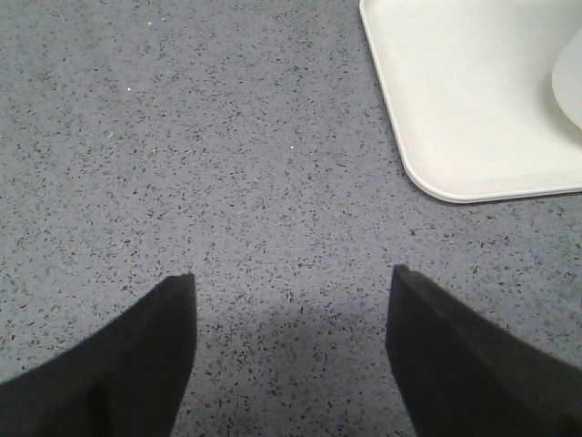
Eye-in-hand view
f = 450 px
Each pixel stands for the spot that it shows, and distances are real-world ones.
point-to-point distance the point at (521,227)–the point at (183,219)	0.211 metres
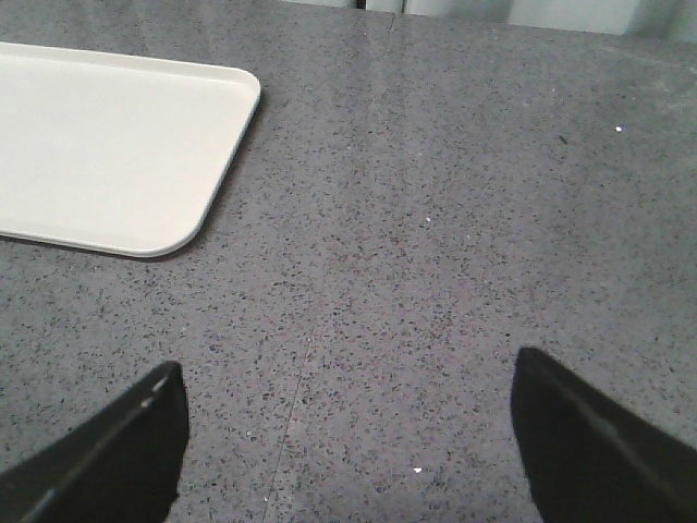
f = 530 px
point-to-point distance the point at (267,182)–the point at (124,217)	0.107 metres
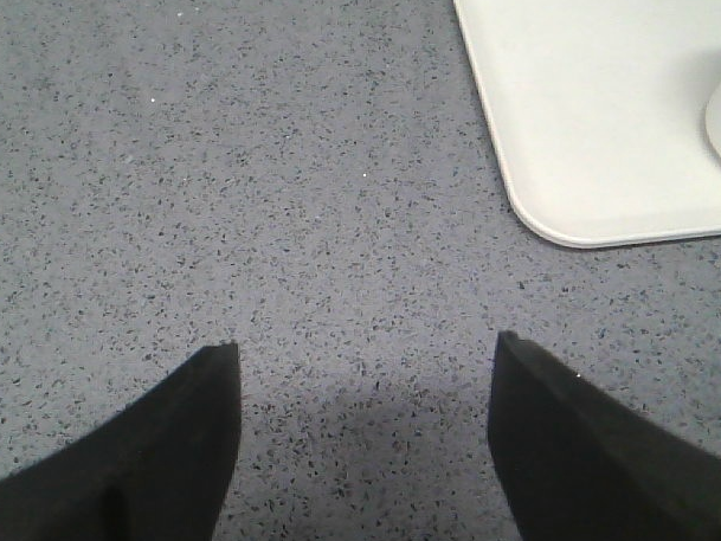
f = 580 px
point-to-point distance the point at (276,85)–the point at (474,107)	0.115 metres
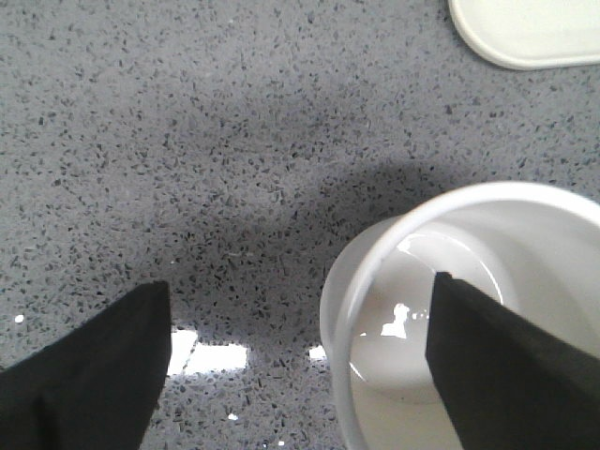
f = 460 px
point-to-point distance the point at (252,31)–the point at (102,247)	0.116 metres
